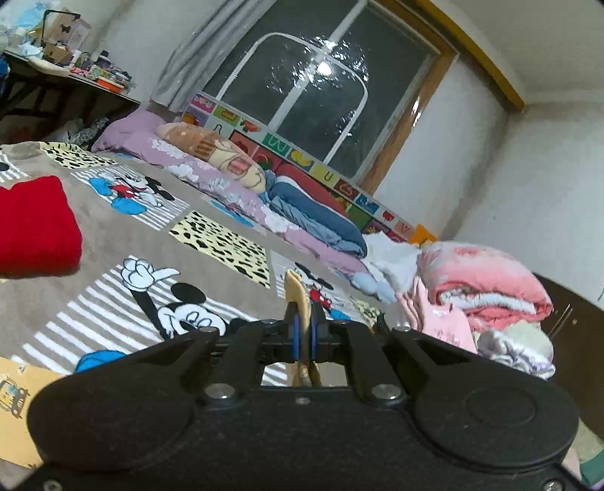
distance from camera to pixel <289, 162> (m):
1.6
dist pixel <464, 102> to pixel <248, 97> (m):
1.6
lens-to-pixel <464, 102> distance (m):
1.7
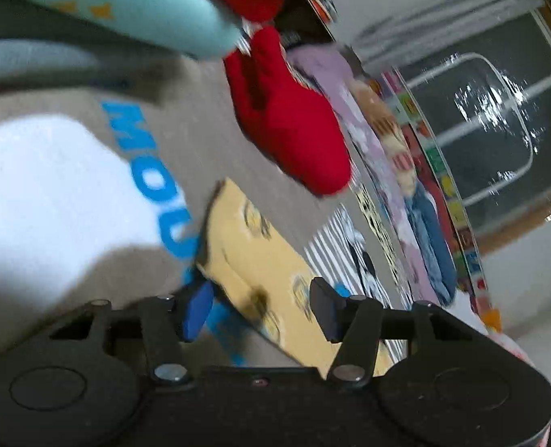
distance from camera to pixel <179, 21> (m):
0.1
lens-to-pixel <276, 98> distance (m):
0.3
